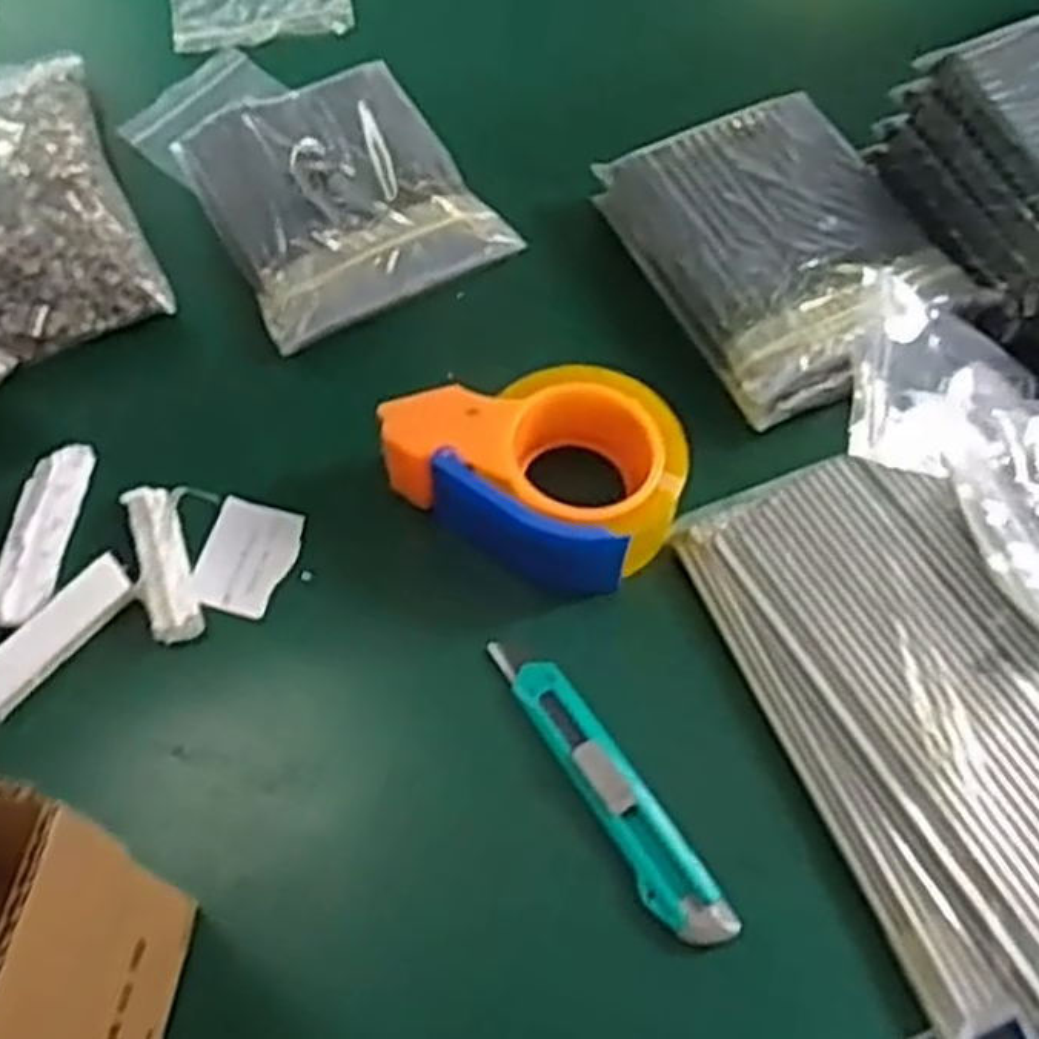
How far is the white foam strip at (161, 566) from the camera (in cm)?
54.9
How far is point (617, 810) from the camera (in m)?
0.496
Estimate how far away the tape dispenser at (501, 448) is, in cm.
55.5
